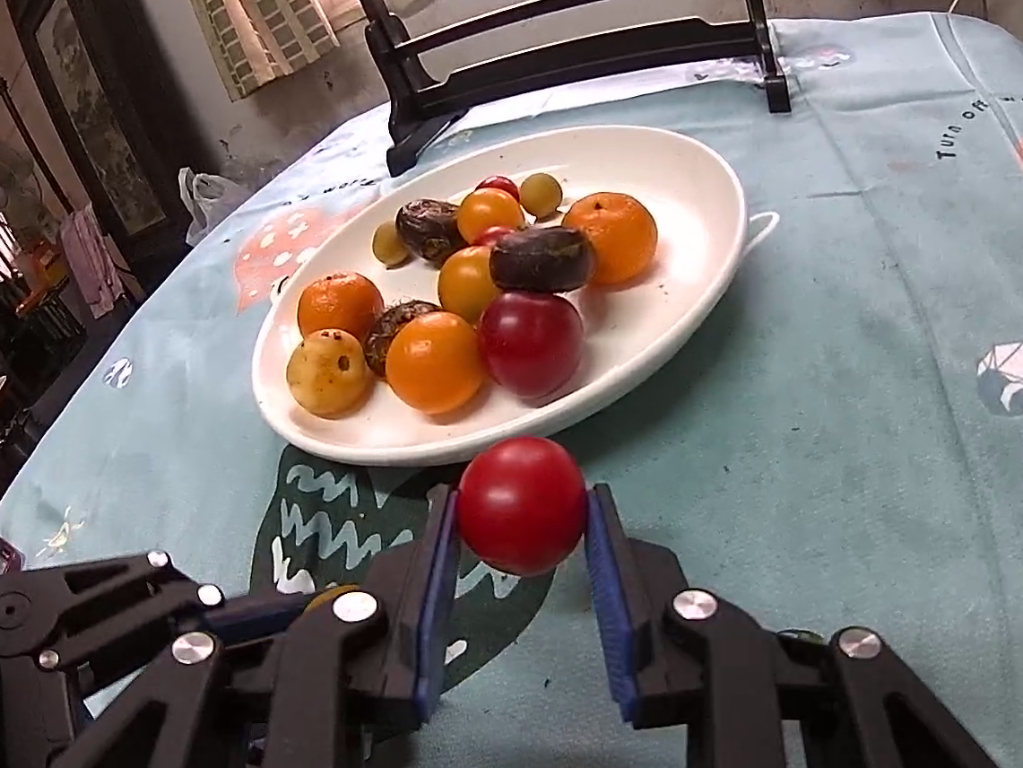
Question: The round white ceramic plate near <640, 321> is how far from the camera?
Answer: Approx. 22 cm.

Question: Please work out how wide the small red tomato near <521, 495> is.
Answer: Approx. 3 cm.

